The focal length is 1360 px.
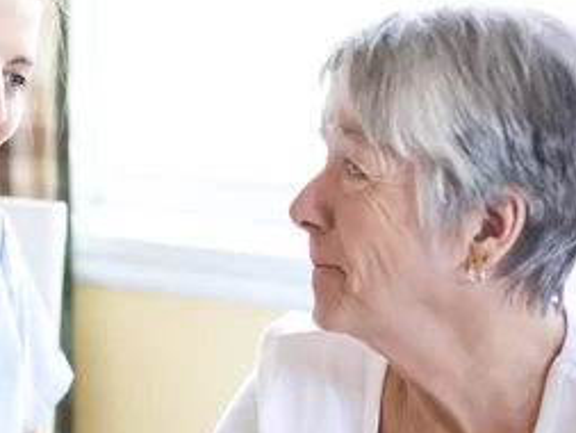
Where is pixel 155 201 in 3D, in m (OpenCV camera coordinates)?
(-0.22, -0.03, 2.26)

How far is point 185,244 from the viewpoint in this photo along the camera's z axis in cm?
202

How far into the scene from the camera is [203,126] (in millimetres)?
2280

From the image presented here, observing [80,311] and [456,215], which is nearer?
[456,215]

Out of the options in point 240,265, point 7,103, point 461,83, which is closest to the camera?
point 461,83

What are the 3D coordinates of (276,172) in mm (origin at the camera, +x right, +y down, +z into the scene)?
(-19, -72, 2216)

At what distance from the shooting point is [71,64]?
6.87 ft

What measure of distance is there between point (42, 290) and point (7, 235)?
0.19 metres

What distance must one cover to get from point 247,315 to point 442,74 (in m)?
0.95

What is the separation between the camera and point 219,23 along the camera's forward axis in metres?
2.25

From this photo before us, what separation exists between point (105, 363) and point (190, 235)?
249mm

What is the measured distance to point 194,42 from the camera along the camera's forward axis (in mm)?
2260

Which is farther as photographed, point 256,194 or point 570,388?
point 256,194

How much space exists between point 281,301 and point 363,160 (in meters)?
0.82

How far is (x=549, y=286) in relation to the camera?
1206mm

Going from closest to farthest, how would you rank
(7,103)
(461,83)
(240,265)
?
(461,83)
(7,103)
(240,265)

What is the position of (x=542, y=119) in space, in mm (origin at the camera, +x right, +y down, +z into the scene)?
(203, -77, 1117)

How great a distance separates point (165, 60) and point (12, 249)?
0.72 m

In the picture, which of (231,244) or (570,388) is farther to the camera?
(231,244)

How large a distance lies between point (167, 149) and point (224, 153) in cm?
10

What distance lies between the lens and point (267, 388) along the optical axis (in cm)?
128

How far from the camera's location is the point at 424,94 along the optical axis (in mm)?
1114

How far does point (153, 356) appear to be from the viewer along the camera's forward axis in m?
2.09
